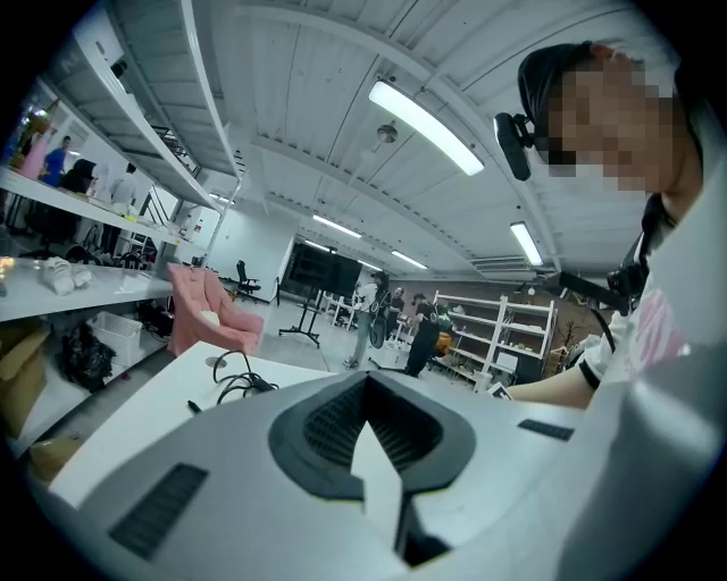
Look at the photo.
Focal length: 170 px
At what distance from the camera does the spot at pixel (287,226) appear?
1: 4.48 m
2: 13.52 m
3: 9.36 m
4: 6.48 m
Answer:
1
Need depth of the spot at pixel (516,286) from the camera.
1: 5.51 m
2: 3.16 m
Answer:
2
How far is the spot at pixel (287,226) from the spot at pixel (516,286)?
1: 6.13 m
2: 3.50 m
Answer:
1
I want to know how far the spot at pixel (504,286) is from the camera.
1: 6.02 m
2: 3.40 m
Answer:
2
